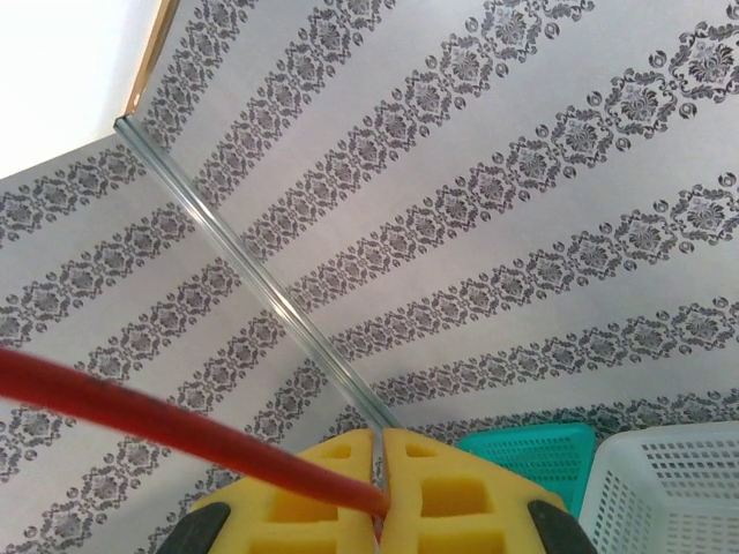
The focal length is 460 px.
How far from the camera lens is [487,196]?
576mm

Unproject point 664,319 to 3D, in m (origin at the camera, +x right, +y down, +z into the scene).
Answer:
(0.357, 0.045, 0.545)

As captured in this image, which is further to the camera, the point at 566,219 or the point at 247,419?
the point at 247,419

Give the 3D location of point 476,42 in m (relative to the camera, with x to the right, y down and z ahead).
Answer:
(0.113, -0.254, 0.477)

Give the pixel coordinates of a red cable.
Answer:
(173, 429)

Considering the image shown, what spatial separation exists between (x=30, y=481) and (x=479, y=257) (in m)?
0.693

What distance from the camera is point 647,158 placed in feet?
1.498

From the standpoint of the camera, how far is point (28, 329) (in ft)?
2.181

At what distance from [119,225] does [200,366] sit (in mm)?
283

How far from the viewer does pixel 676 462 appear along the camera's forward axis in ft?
1.845

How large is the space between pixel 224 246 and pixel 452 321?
460 millimetres

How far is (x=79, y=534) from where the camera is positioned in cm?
63.4

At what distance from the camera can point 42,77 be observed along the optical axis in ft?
2.520

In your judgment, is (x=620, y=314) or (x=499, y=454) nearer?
(x=620, y=314)

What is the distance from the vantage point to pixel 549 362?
0.681 m

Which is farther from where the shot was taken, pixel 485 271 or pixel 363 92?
pixel 485 271

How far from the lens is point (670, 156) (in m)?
0.445

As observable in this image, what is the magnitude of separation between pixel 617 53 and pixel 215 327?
2.397ft
